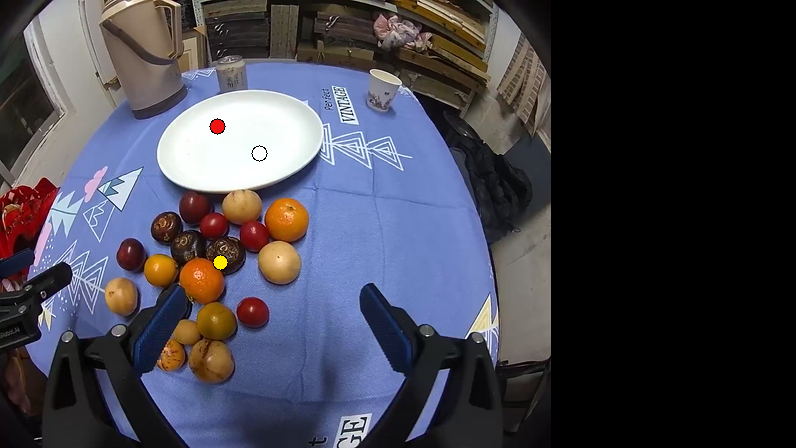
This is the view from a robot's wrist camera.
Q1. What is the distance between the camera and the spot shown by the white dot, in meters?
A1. 0.298

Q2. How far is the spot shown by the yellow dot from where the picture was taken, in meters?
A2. 0.210

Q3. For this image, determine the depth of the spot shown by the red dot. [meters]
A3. 0.337

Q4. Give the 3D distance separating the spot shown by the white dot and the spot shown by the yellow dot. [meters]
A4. 0.172

